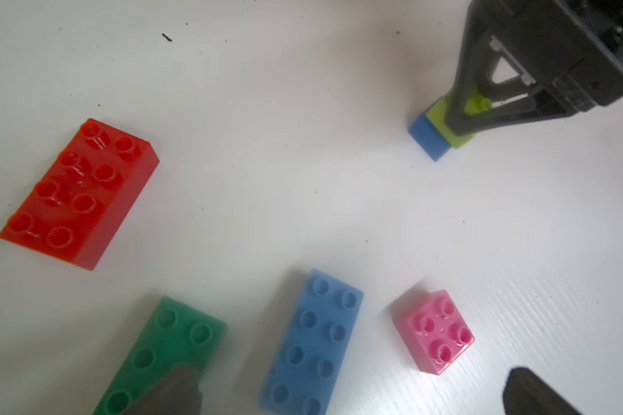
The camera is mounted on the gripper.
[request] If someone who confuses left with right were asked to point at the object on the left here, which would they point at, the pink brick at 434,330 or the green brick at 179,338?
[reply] the pink brick
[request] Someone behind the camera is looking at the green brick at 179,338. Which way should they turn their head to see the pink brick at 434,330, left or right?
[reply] right
